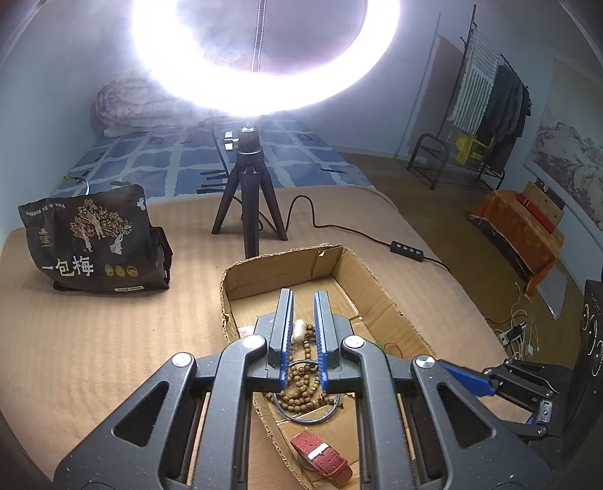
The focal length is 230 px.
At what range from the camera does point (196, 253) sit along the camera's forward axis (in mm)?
326

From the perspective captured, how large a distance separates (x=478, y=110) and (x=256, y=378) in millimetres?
2234

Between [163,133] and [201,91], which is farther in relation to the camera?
[163,133]

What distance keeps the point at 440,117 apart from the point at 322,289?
7.571ft

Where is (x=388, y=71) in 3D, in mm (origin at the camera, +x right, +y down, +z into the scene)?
(650, -1270, 1338)

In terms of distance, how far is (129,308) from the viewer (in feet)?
0.756

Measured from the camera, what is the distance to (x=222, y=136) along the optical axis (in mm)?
751

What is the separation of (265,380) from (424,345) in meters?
0.213

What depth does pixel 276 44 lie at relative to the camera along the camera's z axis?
0.162 metres

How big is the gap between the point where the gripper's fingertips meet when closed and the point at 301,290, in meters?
0.180

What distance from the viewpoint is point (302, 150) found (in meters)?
0.753

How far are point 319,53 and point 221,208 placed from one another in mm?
246

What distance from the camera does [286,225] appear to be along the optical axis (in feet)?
1.338

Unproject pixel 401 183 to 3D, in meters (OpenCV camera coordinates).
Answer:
(0.704, -0.392, 1.528)

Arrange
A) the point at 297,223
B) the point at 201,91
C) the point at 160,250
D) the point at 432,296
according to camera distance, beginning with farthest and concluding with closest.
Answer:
the point at 297,223, the point at 432,296, the point at 160,250, the point at 201,91

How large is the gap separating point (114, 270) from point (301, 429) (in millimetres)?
279

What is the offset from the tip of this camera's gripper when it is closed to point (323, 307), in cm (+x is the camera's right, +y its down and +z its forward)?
(1.0, -0.4, -2.9)

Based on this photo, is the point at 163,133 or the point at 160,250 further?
the point at 163,133

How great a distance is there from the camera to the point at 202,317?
0.829ft

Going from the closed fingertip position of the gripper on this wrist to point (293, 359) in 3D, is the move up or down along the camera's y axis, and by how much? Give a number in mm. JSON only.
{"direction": "down", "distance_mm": 99}

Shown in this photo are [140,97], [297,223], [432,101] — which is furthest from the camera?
[432,101]

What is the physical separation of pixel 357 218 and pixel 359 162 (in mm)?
1345

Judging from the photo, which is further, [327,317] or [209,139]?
[209,139]

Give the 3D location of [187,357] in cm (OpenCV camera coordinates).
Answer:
(-3.9, 4.0, 6.4)

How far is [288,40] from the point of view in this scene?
0.161 metres

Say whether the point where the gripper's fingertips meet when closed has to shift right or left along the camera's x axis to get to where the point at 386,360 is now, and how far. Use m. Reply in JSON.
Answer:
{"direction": "right", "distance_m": 0.028}

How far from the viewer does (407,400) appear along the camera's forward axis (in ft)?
0.191
